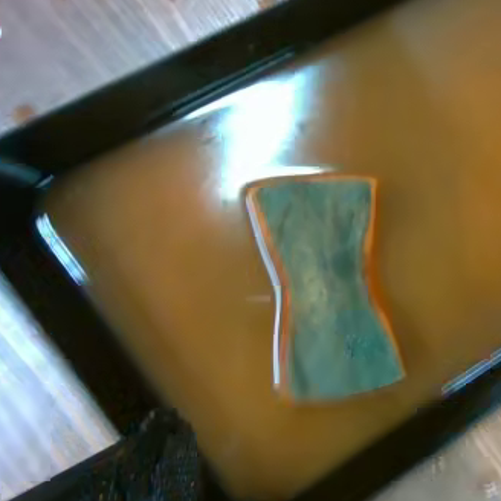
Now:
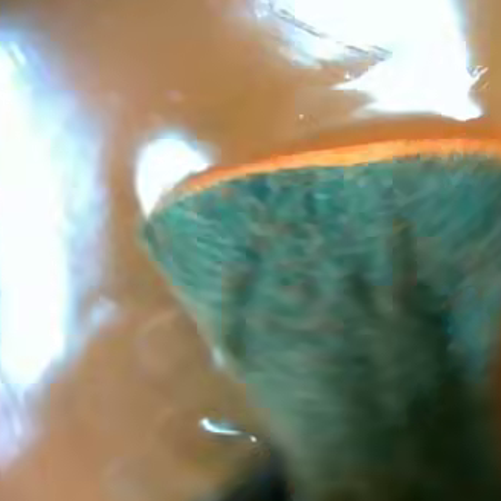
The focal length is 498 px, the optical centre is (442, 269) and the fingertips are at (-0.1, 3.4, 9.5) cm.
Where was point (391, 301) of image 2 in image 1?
[330, 221]
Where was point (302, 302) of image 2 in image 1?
[303, 219]
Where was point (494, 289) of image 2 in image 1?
[362, 220]
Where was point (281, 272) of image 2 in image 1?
[298, 209]
